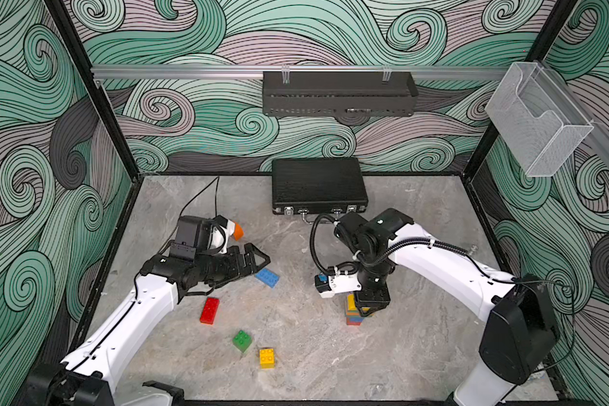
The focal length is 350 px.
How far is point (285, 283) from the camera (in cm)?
97.1
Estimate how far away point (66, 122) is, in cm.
90.5
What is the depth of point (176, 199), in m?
1.177
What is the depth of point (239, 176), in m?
1.236
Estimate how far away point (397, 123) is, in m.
1.132
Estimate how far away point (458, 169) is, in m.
1.276
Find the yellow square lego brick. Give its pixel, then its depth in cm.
(266, 356), 80.7 cm
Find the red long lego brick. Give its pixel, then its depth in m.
(211, 305), 0.909 m
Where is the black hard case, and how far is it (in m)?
(297, 185), 1.126 m
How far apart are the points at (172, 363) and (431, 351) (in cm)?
62.1
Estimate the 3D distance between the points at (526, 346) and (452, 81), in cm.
80.1
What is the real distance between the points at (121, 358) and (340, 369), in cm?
53.8
